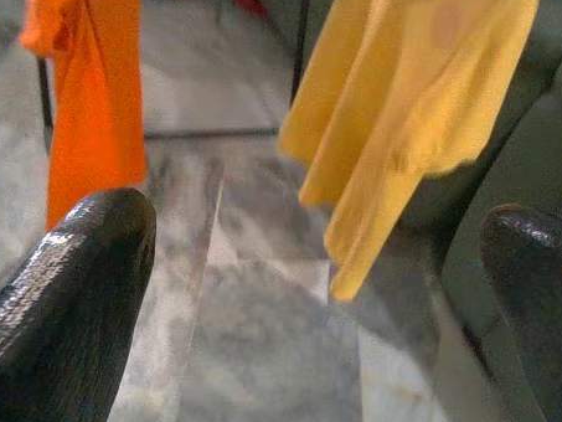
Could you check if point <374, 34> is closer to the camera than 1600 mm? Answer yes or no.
Yes.

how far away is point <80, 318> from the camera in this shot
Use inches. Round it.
I'd say 3 in.

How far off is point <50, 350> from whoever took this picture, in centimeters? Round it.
That's 6 cm.

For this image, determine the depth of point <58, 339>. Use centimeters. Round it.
Roughly 6 cm from the viewpoint.

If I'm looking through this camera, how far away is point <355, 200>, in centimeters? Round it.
Somewhere near 77 cm.

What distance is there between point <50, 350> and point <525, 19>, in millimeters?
About 557 mm.

